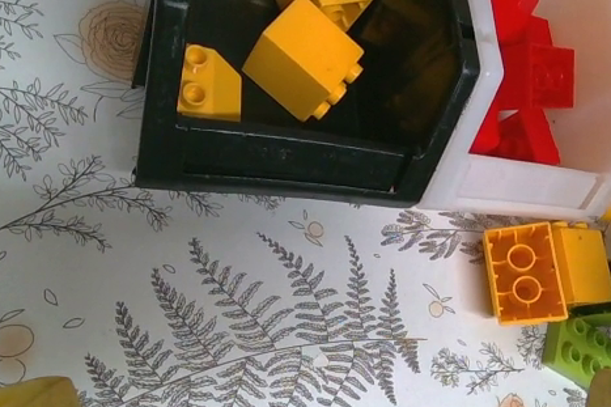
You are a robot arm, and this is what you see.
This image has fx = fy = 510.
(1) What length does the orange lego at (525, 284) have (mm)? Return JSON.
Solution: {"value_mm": 49}
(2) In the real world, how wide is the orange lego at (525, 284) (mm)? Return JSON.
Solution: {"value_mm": 32}
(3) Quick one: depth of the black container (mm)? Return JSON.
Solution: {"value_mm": 206}
